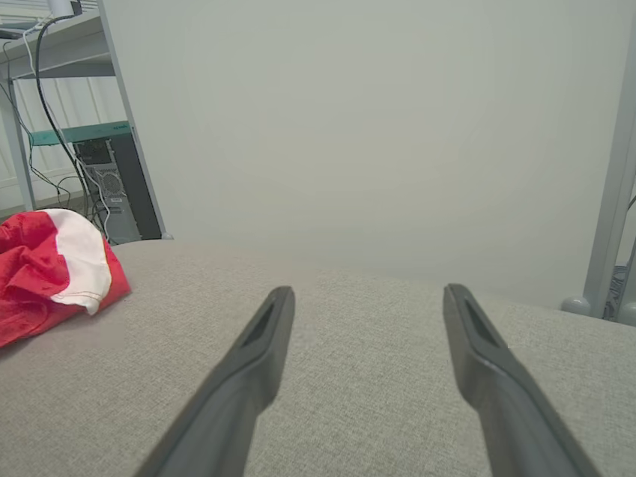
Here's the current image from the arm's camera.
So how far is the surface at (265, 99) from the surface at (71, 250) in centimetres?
About 45.9 cm
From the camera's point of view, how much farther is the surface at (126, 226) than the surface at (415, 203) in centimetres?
About 87.7 cm
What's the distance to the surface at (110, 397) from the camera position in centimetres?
About 22.1 cm
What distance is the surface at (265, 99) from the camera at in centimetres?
About 69.1 cm
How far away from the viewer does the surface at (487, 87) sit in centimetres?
About 47.7 cm
